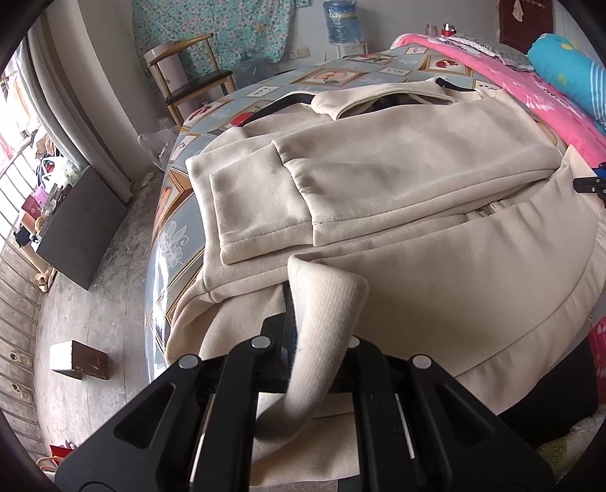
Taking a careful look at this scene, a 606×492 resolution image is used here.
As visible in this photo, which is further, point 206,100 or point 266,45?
point 206,100

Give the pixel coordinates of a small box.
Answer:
(80, 358)

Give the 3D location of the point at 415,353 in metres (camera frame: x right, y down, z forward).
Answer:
(0.057, 0.058, 0.100)

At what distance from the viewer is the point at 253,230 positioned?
0.488 ft

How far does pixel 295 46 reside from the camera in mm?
1377

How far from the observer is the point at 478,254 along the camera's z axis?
4.62 inches

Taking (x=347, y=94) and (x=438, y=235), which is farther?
(x=347, y=94)

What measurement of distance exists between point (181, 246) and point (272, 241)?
10.2 cm

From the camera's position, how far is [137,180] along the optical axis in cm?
128.3

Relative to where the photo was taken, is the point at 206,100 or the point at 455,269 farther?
the point at 206,100

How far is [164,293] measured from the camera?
0.165 m

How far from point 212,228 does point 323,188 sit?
0.287 ft

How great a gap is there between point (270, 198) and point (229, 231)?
4.0 centimetres

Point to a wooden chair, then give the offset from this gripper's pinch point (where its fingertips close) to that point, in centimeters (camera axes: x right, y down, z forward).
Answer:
[189,72], offset (-89.3, -134.2, 115.3)

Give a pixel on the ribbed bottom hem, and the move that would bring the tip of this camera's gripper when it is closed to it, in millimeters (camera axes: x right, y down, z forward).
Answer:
(326, 303), offset (7, -14, -55)

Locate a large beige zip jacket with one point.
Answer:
[398, 197]

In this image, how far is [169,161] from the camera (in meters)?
0.350

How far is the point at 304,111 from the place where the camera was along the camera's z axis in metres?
0.272

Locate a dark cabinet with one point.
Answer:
[80, 223]

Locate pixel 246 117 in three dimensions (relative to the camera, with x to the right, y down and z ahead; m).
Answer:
(-0.095, -0.200, 0.331)

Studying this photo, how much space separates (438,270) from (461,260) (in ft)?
0.061

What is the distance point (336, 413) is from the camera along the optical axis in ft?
0.319
